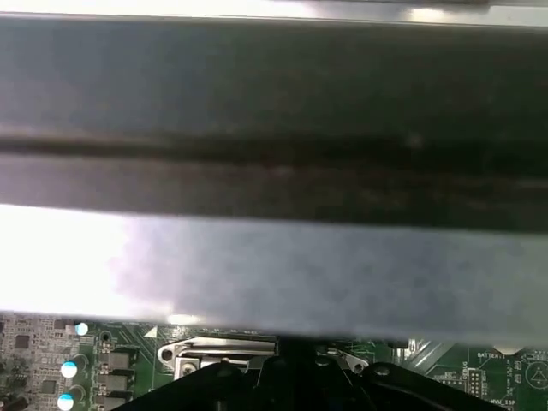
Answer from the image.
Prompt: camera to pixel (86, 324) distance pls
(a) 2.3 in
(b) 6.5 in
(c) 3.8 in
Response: b

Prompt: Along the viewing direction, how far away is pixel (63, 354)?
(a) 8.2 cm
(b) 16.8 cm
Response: b

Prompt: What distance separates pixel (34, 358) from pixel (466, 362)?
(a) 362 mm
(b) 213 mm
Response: b

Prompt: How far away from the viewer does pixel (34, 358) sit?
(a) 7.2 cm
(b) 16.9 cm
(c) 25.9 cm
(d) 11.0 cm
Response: b

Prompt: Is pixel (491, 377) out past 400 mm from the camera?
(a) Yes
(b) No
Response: b

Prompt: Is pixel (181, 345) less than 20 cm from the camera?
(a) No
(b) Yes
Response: b

